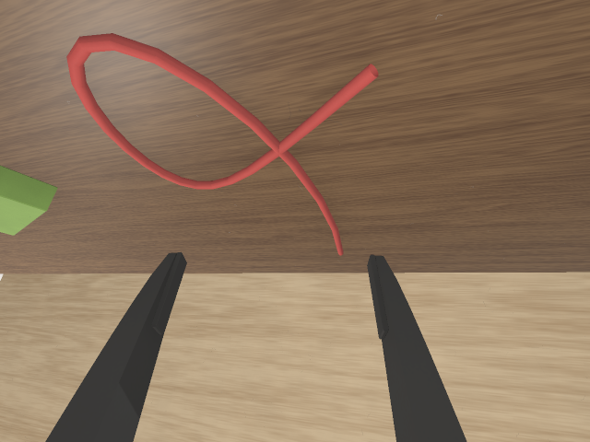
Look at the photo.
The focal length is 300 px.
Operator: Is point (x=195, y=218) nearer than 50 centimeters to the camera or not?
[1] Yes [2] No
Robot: [1]
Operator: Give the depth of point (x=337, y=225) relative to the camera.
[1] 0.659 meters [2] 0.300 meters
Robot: [2]
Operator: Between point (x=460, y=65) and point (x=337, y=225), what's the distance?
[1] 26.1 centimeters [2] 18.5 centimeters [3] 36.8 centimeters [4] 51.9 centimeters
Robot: [2]
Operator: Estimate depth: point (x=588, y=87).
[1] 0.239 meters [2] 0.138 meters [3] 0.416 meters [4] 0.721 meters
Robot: [2]
